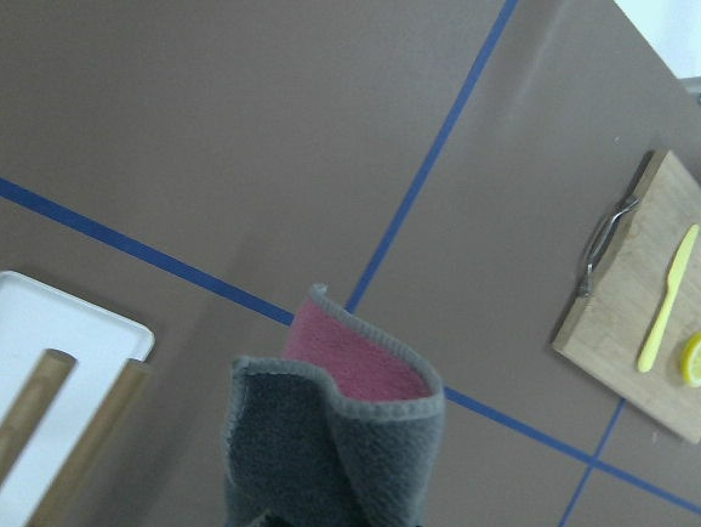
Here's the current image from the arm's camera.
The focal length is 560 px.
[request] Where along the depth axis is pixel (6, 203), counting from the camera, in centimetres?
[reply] around 33.6 cm
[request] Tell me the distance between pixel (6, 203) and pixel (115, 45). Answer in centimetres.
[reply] around 11.6 cm
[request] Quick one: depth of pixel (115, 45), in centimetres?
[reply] around 34.5 cm
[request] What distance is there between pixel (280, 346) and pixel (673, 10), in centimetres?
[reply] around 68.1 cm
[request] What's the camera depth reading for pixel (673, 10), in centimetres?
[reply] around 72.7 cm
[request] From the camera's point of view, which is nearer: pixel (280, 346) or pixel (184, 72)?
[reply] pixel (184, 72)
